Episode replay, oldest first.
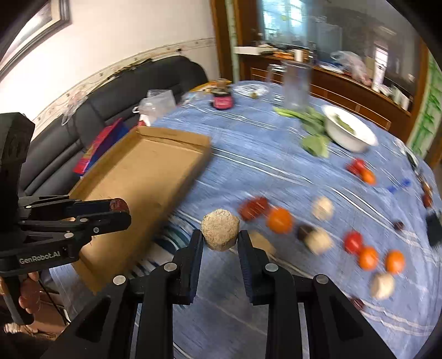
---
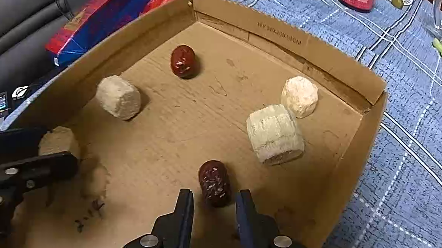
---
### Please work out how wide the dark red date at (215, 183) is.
0.7 in

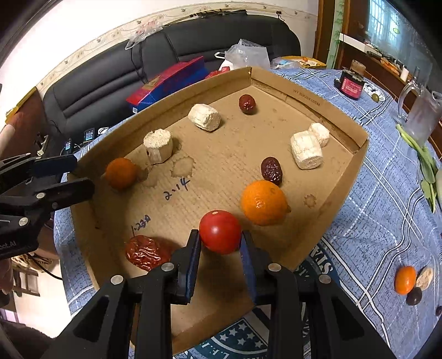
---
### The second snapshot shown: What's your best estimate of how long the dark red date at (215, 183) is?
1.1 in

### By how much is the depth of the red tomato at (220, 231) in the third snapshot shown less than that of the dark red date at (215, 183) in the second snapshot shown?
0.9 in

